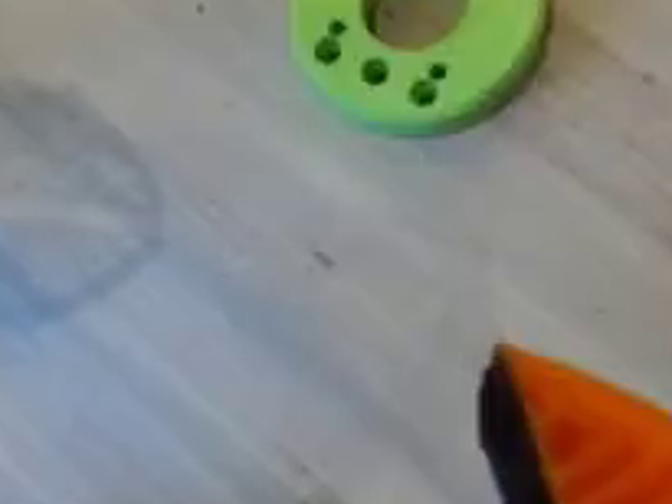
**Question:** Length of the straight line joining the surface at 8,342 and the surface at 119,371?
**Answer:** Approx. 49 mm

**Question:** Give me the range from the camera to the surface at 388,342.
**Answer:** Approx. 433 mm

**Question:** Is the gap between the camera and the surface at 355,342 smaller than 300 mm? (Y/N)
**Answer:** N

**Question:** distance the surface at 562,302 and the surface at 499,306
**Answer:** Approx. 21 mm

